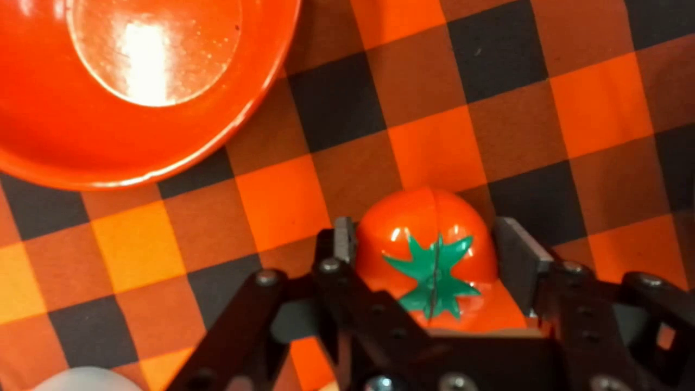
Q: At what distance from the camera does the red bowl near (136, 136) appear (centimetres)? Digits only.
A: 19.0
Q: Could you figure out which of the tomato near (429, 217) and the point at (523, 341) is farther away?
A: tomato near (429, 217)
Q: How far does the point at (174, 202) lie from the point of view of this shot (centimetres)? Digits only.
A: 20.7
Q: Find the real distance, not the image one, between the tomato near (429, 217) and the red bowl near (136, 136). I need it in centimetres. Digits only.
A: 14.3
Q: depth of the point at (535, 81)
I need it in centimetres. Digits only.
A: 19.1
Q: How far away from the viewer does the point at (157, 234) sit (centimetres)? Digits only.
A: 21.0
